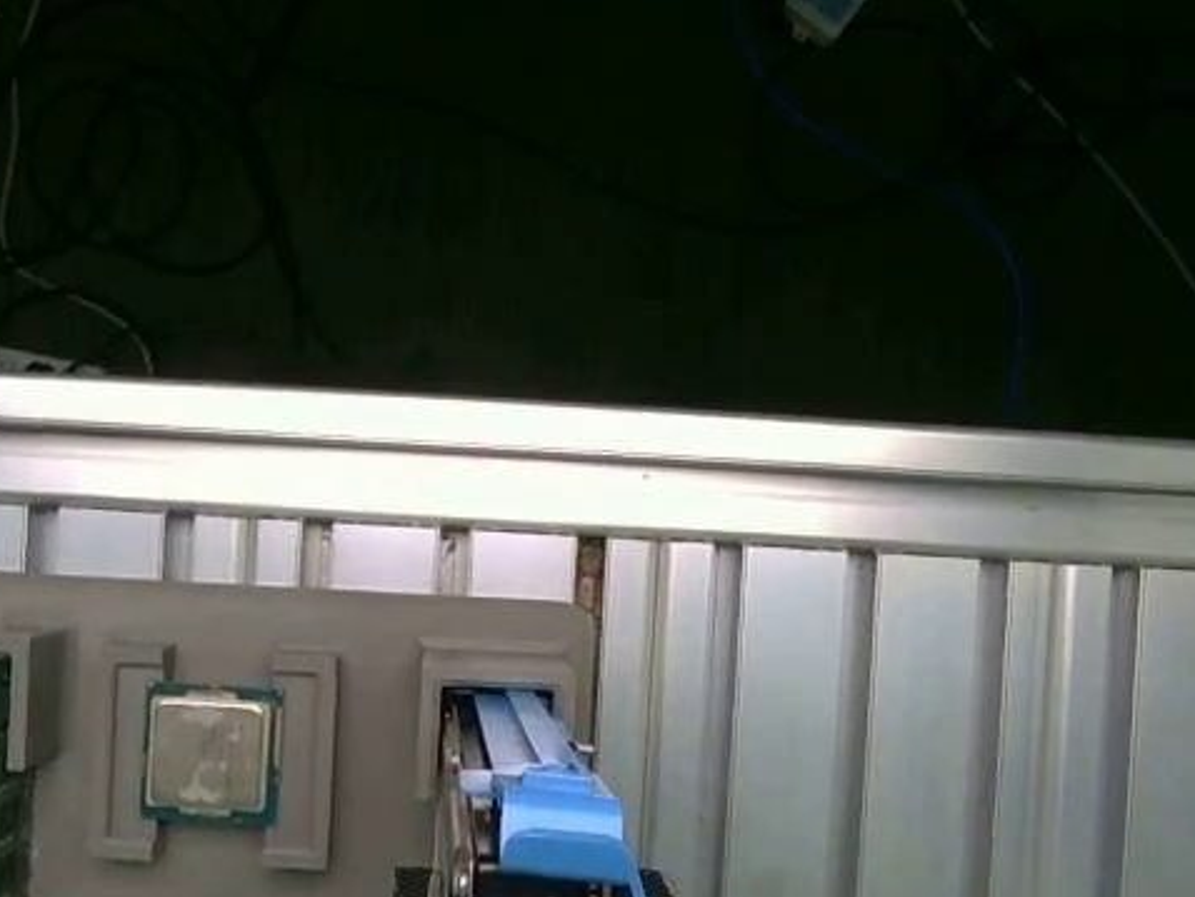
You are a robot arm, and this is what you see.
If you push the square silver processor chip at (213, 753) toward the centre of the photo, on which side of it are you, right or left?

left

Sweeping your eyes across from the left edge, would the grey plastic tray at (358, 643) be seen after or before the midpoint?

before

